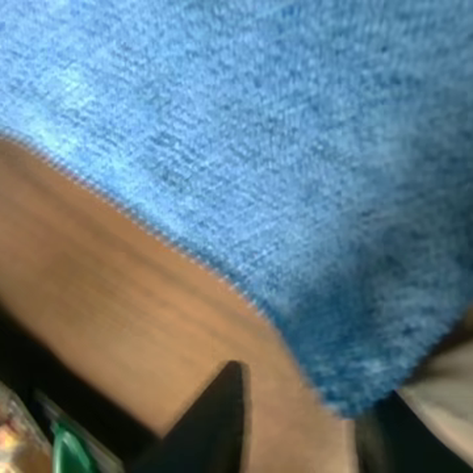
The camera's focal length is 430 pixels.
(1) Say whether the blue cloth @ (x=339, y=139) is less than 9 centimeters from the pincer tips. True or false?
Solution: true
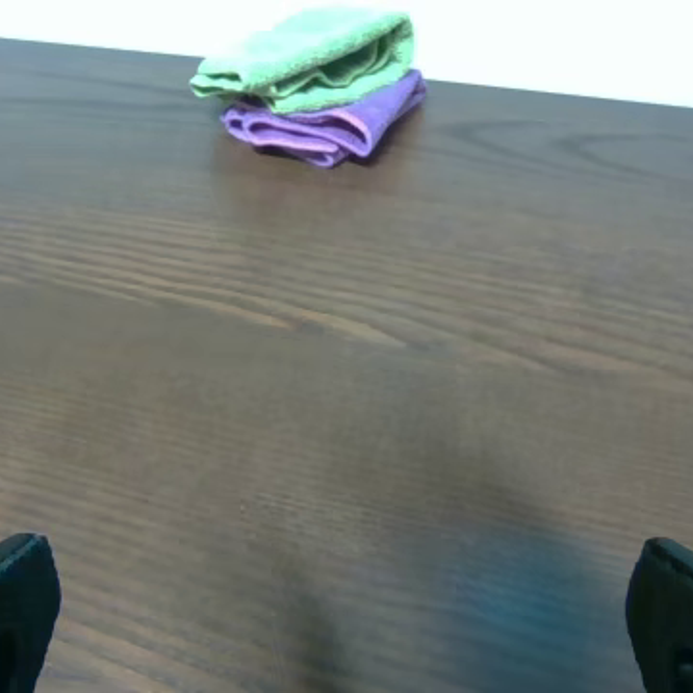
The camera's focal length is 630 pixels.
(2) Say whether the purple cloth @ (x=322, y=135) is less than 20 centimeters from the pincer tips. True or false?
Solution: false
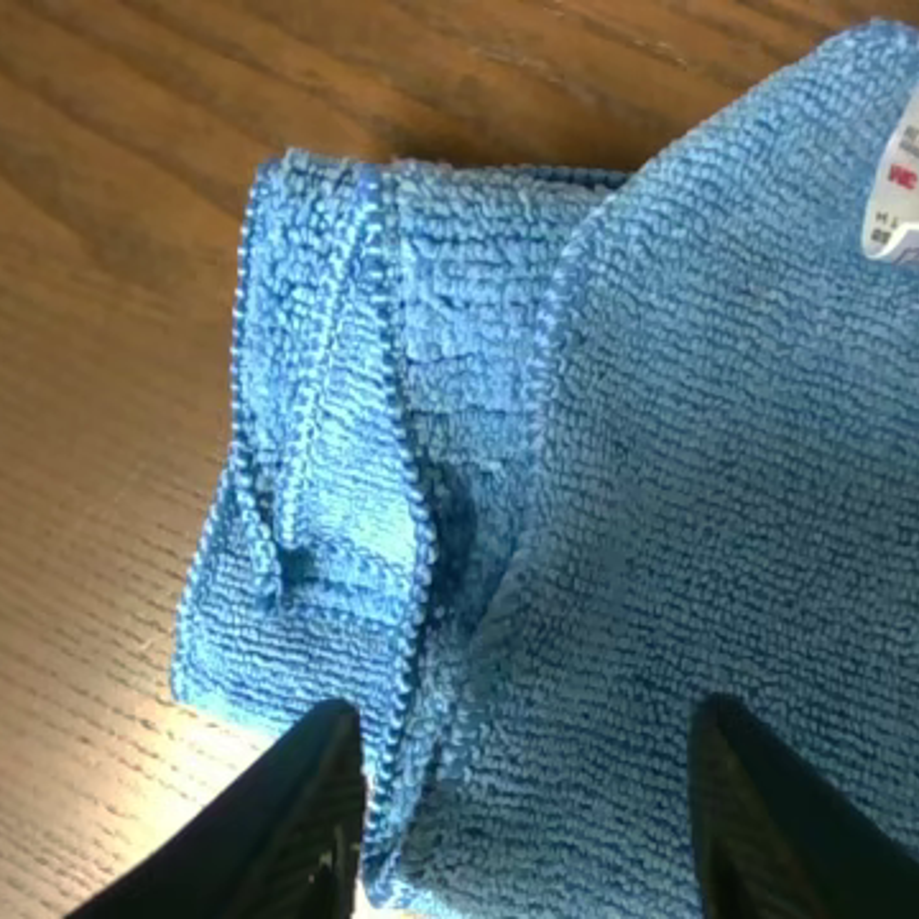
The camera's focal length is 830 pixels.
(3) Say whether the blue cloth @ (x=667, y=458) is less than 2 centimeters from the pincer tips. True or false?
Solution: false
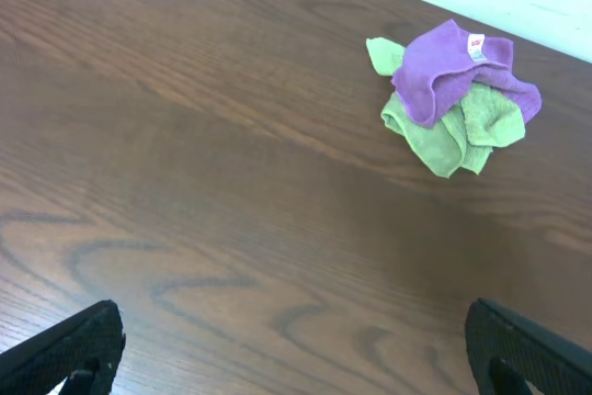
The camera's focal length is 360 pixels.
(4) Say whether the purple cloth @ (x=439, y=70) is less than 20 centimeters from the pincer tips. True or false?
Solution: false
